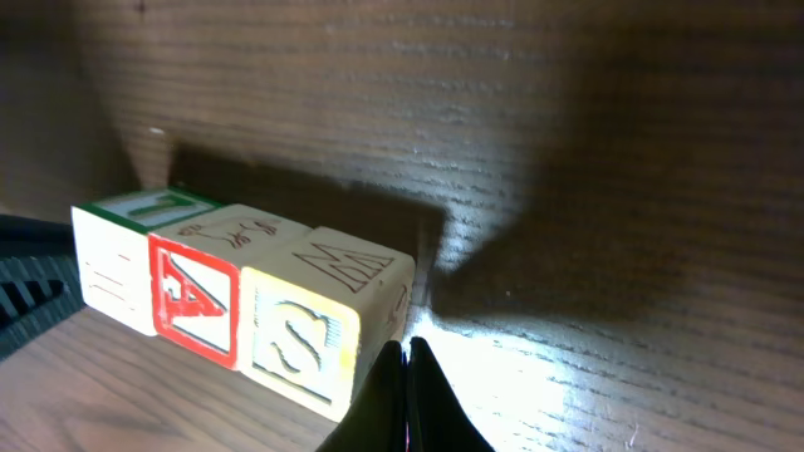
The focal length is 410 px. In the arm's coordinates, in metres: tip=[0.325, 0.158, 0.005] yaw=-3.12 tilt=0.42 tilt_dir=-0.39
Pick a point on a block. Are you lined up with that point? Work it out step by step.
Block: at (324, 295)
Where the gripper would land: (422, 337)
Offset right in the image ≈ -0.012 m
Offset up in the image ≈ 0.022 m
Image right, in the arm's axes = (cos(yaw), sin(yaw)) = (cos(-3.12), sin(-3.12)) = (-1.000, -0.022)
Image up, in the arm's axes = (-sin(yaw), cos(yaw)) = (0.022, -1.000)
Move = offset right * image right + offset up * image up = -0.012 * (-1.000, -0.022) + 0.022 * (0.022, -1.000) = (0.012, -0.022) m
New position = tip + move = (0.325, 0.158) + (0.012, -0.022) = (0.337, 0.136) m
Length of the move = sqrt(0.012^2 + (-0.022)^2) = 0.025 m
Lined up (within 0.02 m)? 0.025 >= 0.02, so no
